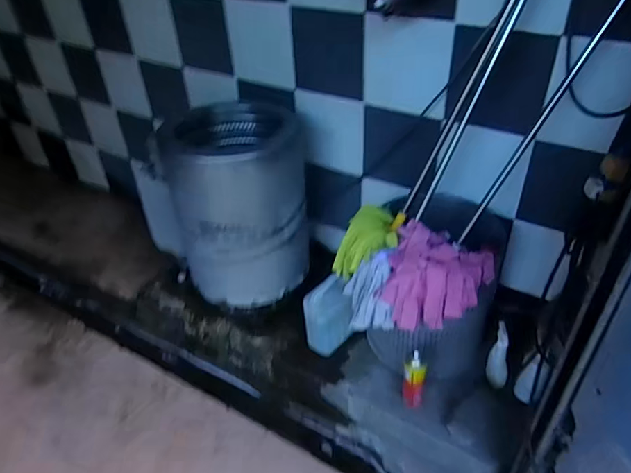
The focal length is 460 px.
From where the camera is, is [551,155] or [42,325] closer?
[551,155]

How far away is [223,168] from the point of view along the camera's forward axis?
1.518 m

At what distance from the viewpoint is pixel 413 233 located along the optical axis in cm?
131.6

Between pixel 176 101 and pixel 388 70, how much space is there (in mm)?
1184

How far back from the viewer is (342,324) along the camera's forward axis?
1664 mm

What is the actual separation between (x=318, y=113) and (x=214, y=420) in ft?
4.024

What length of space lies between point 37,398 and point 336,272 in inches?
49.38

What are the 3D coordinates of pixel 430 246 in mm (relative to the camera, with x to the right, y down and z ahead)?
(342, 30, 1331)

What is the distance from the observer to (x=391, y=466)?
60.84 inches

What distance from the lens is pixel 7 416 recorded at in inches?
69.46

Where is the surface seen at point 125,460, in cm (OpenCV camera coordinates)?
(-64.5, 76.9, 163.6)

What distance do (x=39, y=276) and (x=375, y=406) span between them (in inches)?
75.82

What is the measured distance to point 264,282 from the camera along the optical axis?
5.869 ft

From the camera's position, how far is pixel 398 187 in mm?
1777

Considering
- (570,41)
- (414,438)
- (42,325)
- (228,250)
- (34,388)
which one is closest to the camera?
(570,41)

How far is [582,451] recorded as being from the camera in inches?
38.41

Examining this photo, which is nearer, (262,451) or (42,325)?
(262,451)

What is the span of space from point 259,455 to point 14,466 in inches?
32.13

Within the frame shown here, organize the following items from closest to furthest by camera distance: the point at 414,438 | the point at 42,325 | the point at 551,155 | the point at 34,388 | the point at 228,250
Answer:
the point at 551,155 → the point at 414,438 → the point at 228,250 → the point at 34,388 → the point at 42,325

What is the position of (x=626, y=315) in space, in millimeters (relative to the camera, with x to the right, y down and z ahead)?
(553, 142, 770)

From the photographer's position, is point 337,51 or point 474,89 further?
point 337,51

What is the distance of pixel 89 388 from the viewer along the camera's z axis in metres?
1.855

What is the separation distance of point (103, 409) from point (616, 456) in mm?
1668
